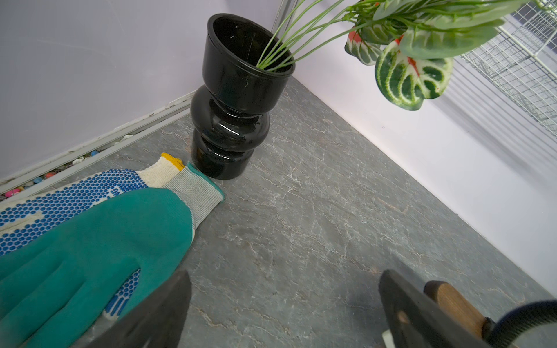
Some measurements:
Say the depth of point (388, 223). Answer in mm.
about 425 mm
Say the depth of point (51, 145). Answer in mm.
about 243 mm
Say the depth of point (117, 85). Answer in mm.
about 272 mm
Say the depth of point (50, 241). Answer in mm.
about 173 mm
